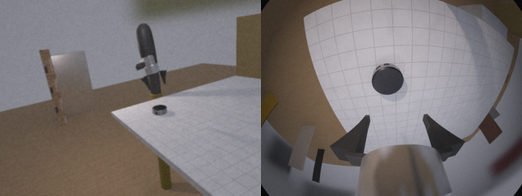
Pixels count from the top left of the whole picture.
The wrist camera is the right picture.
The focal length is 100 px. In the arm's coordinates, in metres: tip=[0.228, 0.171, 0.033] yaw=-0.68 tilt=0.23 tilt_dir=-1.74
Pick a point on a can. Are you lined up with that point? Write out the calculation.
Can: pixel (387, 79)
Going straight down, the gripper lands at: (389, 82)
Gap right in the picture: about -0.005 m
Gap up in the picture: about 0.010 m
Picture right, in the arm's axes = (cos(yaw), sin(yaw)) = (cos(-0.68), sin(-0.68)) = (0.778, -0.629)
Picture up, in the arm's axes = (-sin(yaw), cos(yaw)) = (0.629, 0.778)
Move = gap right * picture right + gap up * picture up = -0.005 * (0.778, -0.629) + 0.010 * (0.629, 0.778) = (0.002, 0.011) m
Target = tip + move = (0.228, 0.171) + (0.002, 0.011) = (0.230, 0.182) m
Distance to move = sqrt(0.002^2 + 0.011^2) = 0.011 m
Lined up (within 0.02 m)? 0.011 < 0.02, so yes
